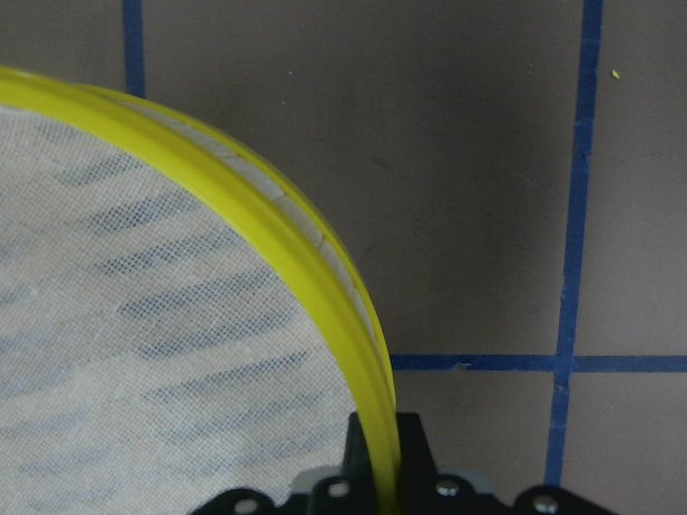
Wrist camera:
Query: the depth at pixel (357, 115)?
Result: Approximately 27.8 centimeters
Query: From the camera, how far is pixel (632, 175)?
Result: Approximately 28.2 centimeters
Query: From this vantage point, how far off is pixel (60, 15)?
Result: Approximately 27.1 centimeters
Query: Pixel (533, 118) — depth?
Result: Approximately 27.7 centimeters
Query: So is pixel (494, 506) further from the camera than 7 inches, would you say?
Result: No
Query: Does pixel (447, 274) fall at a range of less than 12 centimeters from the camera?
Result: No
